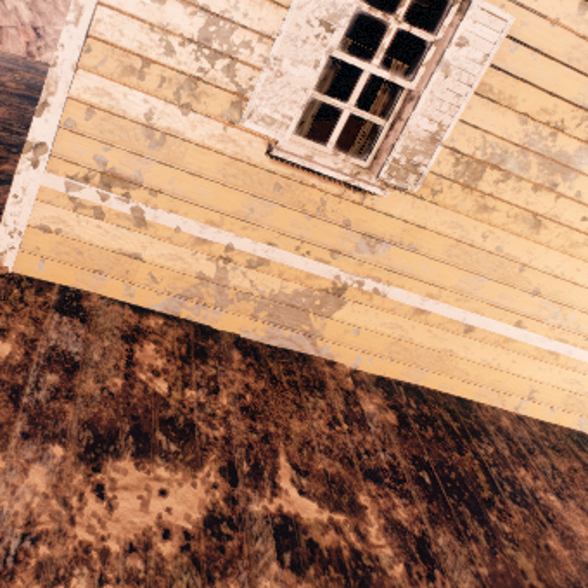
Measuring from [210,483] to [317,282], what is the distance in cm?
177

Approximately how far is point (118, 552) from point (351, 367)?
8.86 ft

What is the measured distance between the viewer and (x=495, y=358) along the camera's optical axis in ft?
18.0

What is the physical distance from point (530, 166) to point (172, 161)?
9.08 ft

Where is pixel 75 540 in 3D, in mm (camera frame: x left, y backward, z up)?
(1073, -2802, -1163)

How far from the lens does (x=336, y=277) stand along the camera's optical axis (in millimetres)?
4592

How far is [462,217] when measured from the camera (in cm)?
460

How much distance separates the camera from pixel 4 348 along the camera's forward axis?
3366 millimetres

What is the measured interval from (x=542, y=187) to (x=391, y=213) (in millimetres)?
1233

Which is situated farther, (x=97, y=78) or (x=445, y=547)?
(x=445, y=547)

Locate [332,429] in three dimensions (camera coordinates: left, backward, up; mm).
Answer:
(-245, -4379, -941)

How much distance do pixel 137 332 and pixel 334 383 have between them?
169 cm

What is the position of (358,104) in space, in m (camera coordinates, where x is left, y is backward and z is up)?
(-1.41, -11.97, 4.21)

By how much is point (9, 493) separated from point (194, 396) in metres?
1.36

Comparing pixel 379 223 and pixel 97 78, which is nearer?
pixel 97 78

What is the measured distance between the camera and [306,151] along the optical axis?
3899 mm

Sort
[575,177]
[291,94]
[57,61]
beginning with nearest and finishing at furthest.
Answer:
1. [57,61]
2. [291,94]
3. [575,177]

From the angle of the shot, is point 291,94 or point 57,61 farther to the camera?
point 291,94

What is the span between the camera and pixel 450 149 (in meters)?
4.24

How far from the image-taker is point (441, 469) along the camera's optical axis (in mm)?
4685

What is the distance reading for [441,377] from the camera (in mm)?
5473

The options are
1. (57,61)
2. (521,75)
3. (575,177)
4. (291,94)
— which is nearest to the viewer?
(57,61)

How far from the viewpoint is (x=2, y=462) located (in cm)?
287
